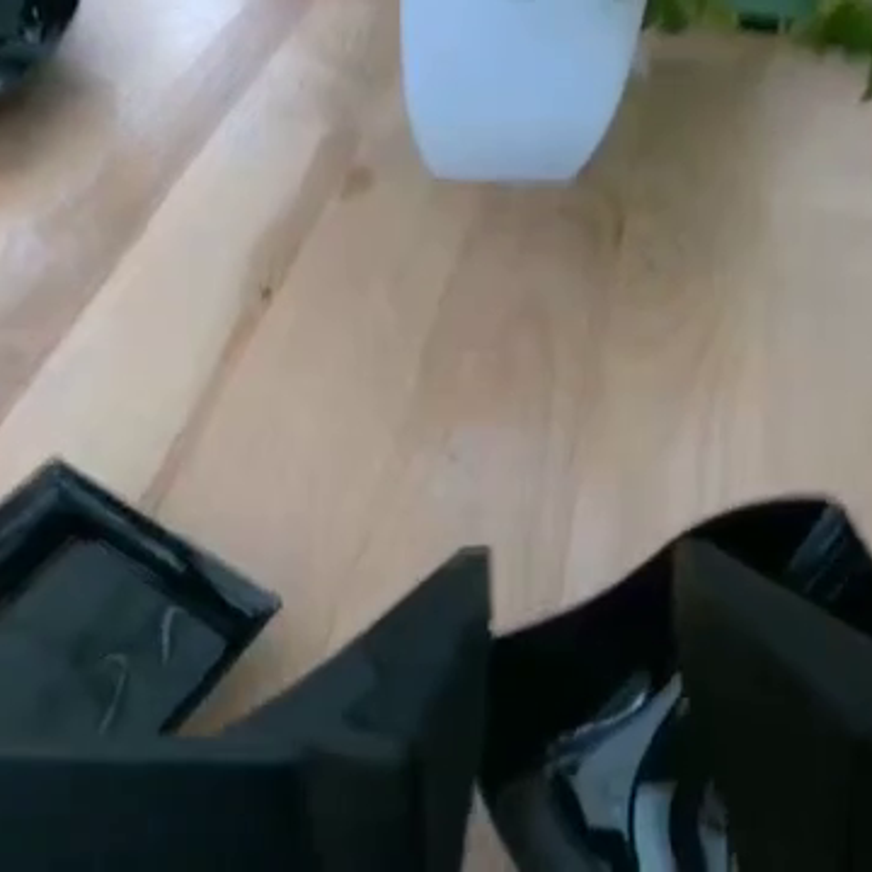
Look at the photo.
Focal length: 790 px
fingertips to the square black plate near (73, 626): left: 94 millimeters, down: 32 millimeters, forward: 34 millimeters
